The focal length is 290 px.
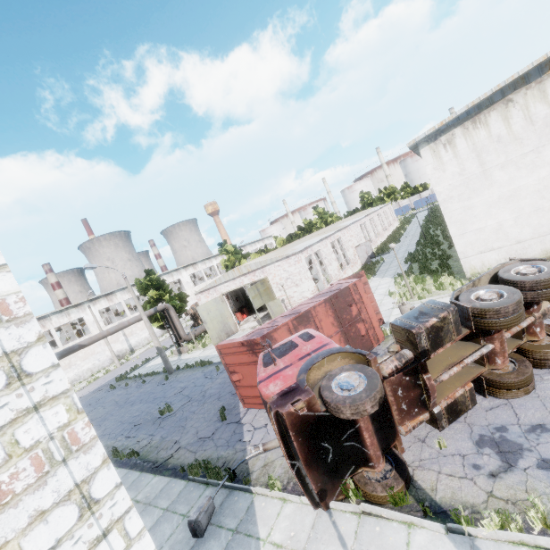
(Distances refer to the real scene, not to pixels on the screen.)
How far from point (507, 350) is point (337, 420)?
5.40m

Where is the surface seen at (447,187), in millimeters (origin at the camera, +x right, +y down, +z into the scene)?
(9062, -4596, 15197)

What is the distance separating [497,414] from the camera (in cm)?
706

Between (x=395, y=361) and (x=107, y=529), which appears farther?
(x=395, y=361)

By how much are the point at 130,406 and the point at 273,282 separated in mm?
13605

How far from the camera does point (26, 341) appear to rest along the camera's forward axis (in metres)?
2.44

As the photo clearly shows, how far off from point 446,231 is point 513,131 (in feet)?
63.6

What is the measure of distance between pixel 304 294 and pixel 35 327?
20.6 meters

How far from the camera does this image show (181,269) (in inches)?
2163

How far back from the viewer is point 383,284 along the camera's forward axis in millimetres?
22303

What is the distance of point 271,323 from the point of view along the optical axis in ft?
38.4

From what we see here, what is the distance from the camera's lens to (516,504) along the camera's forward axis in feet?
16.9

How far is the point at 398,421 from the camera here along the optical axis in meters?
6.99

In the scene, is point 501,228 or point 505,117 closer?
point 505,117

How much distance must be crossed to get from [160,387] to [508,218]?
23639 millimetres

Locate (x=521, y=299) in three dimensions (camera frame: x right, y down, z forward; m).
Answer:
(5.72, 0.58, 6.72)

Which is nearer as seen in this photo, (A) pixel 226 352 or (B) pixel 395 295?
(A) pixel 226 352

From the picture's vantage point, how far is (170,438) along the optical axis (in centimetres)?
1270

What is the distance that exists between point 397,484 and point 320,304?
671 cm

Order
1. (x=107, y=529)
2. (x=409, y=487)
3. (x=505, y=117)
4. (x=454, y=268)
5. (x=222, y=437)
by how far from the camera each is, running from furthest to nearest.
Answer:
1. (x=454, y=268)
2. (x=505, y=117)
3. (x=222, y=437)
4. (x=409, y=487)
5. (x=107, y=529)

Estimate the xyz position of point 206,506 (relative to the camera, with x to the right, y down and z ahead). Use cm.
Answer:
(-180, 609, 741)

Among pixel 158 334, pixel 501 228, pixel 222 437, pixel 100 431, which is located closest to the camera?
pixel 222 437

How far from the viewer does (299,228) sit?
2560 inches
